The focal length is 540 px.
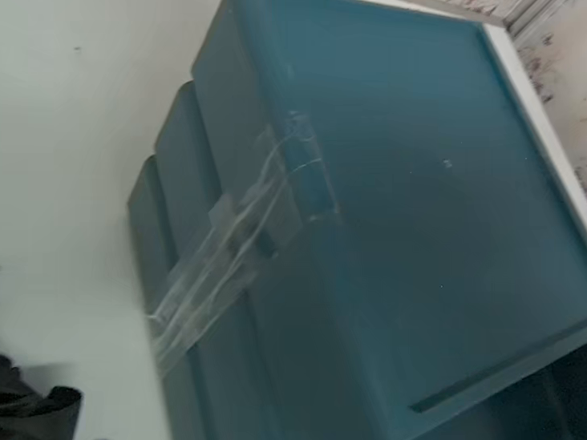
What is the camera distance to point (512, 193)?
288mm

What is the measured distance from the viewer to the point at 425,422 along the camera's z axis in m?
0.202

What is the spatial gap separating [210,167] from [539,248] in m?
0.182

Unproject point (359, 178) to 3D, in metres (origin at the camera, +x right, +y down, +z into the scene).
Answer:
(0.031, -0.018, 0.241)

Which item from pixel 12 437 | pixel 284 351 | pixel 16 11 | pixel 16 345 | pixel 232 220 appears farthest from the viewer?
pixel 16 11

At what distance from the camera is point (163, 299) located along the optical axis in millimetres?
364

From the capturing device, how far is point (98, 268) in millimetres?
415

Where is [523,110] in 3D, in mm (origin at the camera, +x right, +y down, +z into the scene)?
(151, -67, 327)

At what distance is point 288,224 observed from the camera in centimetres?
23.2

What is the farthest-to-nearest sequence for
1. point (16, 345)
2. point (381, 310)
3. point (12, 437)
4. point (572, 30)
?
point (572, 30) > point (16, 345) > point (12, 437) > point (381, 310)

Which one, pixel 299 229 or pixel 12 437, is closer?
pixel 299 229

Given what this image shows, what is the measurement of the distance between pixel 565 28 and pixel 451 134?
2.369 feet

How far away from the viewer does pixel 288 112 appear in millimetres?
237

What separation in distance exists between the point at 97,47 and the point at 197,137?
239 mm

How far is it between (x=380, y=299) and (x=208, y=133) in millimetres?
130

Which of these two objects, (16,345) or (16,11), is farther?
(16,11)

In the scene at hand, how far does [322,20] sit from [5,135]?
266mm

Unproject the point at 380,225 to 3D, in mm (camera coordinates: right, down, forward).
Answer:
(40, 2, 236)

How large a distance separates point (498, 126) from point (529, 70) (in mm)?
697

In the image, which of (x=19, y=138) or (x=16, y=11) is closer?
(x=19, y=138)

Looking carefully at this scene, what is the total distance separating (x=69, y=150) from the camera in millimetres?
443

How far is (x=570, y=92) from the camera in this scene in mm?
842

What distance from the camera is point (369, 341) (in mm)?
208
